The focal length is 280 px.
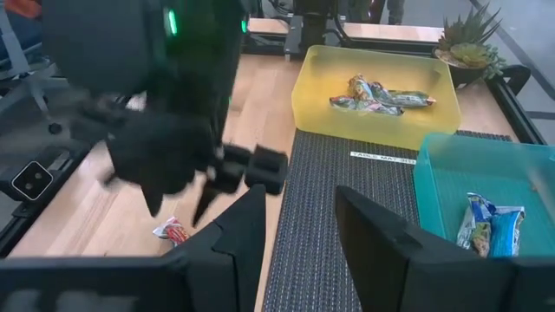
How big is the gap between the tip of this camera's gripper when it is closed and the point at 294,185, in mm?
303

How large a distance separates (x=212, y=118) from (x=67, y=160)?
0.384 meters

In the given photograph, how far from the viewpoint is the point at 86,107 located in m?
0.195

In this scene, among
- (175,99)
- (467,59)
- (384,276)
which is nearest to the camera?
(384,276)

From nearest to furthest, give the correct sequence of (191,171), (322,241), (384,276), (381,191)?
(384,276)
(191,171)
(322,241)
(381,191)

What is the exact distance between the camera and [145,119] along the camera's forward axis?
0.178 metres

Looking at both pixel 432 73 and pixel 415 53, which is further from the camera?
pixel 415 53

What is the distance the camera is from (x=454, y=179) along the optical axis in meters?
0.412

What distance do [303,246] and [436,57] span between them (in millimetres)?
463

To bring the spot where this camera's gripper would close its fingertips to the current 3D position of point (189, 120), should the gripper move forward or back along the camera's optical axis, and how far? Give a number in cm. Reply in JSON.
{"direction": "forward", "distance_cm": 6.4}

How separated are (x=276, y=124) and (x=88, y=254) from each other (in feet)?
1.091

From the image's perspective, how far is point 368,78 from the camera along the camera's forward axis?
1.884ft

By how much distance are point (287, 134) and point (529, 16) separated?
3814 millimetres

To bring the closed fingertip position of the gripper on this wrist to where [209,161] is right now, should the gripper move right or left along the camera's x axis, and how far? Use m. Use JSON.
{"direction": "left", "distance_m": 0.061}

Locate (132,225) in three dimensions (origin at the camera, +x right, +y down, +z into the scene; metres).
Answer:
(-0.192, 0.093, 0.371)

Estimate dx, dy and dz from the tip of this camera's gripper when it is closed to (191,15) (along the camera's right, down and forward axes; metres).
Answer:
(-0.059, -0.099, 0.051)

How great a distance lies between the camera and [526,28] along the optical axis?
8.864 ft

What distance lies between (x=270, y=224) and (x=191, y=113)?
0.760 feet

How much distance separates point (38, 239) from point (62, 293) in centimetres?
44.1

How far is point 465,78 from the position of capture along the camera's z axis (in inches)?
20.78

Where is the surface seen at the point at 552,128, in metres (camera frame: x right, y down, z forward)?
(1.724, -0.169, 1.733)

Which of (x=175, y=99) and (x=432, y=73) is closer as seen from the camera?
(x=175, y=99)

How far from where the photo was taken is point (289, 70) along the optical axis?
2.015ft

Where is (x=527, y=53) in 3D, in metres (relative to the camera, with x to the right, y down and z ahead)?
(2.145, -0.876, 2.371)

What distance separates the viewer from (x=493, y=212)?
1.159 ft

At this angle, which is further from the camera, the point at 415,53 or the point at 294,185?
the point at 415,53

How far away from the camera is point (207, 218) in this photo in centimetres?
37.8
